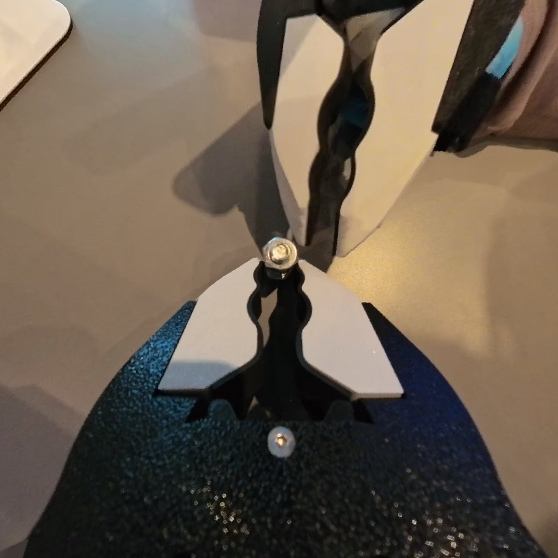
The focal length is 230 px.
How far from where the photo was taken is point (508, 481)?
0.122 m

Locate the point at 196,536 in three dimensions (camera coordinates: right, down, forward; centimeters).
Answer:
(-1.3, 4.2, 3.8)

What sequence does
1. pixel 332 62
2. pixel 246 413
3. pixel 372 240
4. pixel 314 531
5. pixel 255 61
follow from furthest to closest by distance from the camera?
pixel 255 61 > pixel 372 240 > pixel 246 413 > pixel 332 62 > pixel 314 531

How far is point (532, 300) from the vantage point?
0.474 ft

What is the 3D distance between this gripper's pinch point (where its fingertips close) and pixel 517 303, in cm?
14.9

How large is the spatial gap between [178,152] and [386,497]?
0.675 ft

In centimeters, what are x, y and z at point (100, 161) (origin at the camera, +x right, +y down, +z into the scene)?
(-12.8, -8.4, 16.8)

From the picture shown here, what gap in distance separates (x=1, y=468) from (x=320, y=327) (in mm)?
186

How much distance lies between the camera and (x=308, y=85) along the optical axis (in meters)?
0.097

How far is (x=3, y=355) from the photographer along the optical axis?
0.451ft

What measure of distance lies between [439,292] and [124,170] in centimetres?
22.8

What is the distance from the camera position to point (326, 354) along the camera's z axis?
2.88 inches

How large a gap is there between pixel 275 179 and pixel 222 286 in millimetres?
99

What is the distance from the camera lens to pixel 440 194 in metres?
0.162

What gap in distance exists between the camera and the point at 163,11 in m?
0.203

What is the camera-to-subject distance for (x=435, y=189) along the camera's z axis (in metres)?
0.163

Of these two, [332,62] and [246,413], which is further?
[246,413]

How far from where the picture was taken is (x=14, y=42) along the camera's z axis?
0.190 meters

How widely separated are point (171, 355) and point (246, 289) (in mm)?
40

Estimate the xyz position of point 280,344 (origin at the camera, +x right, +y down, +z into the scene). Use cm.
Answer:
(0.1, 3.9, 13.9)

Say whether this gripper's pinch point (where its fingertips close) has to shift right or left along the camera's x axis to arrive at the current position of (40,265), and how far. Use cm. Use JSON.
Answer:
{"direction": "left", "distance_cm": 15.3}

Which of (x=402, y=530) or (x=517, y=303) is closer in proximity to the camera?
(x=402, y=530)

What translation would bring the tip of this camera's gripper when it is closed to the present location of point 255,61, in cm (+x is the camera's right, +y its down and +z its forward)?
(-1.9, -16.7, 4.6)

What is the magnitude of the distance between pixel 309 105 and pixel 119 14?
0.239 m

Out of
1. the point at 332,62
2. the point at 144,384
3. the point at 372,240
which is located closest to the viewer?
the point at 144,384

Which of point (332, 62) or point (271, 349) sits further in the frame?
point (271, 349)

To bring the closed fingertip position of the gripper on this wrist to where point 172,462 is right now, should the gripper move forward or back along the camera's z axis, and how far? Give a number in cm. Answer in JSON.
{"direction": "back", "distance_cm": 9.8}
